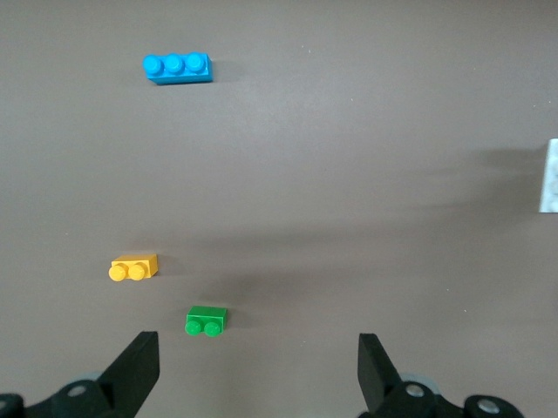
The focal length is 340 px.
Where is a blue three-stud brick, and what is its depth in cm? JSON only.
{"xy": [179, 66], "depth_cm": 50.0}
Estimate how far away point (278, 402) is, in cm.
64.4
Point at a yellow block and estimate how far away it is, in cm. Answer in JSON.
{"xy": [133, 269], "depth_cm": 54.6}
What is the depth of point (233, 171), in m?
0.572
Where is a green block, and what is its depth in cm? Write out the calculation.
Location: (207, 321)
Endpoints: (186, 319), (225, 323)
Apparent span = sqrt((225 - 186)^2 + (323 - 319)^2) = 39 px
Physical span ≈ 6.6 cm
Distance = focal length * physical span / apparent span = 340 * 6.6 / 39 = 57.5 cm
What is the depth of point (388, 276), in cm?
60.6
